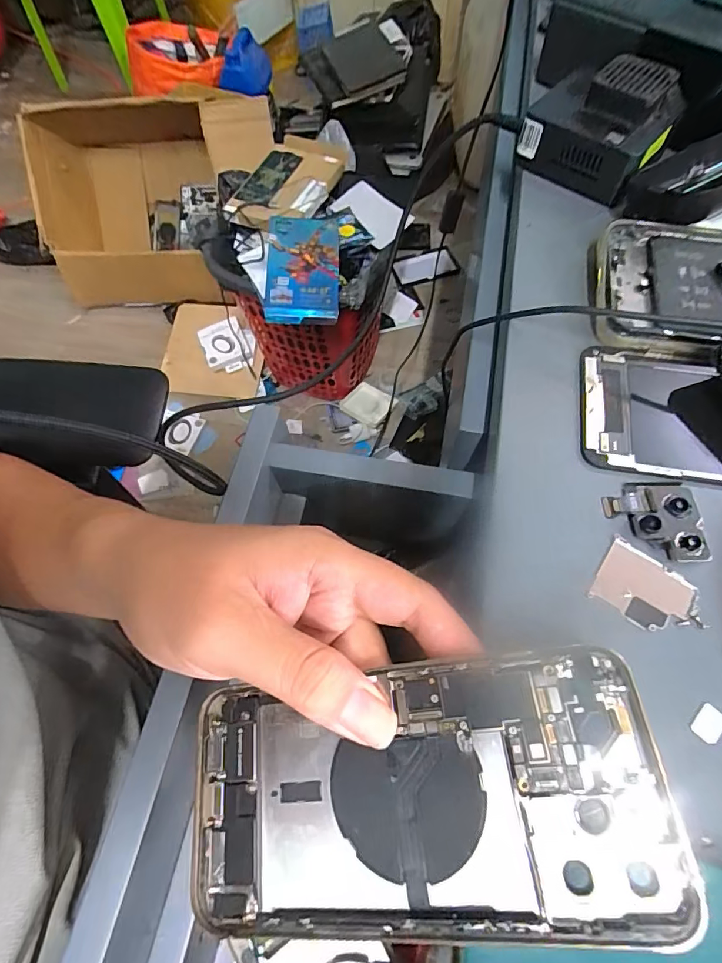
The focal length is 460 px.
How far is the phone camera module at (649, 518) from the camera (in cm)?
20.6
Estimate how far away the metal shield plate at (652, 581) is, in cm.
19.6
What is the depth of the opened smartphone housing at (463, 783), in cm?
15.7
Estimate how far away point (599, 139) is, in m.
0.269
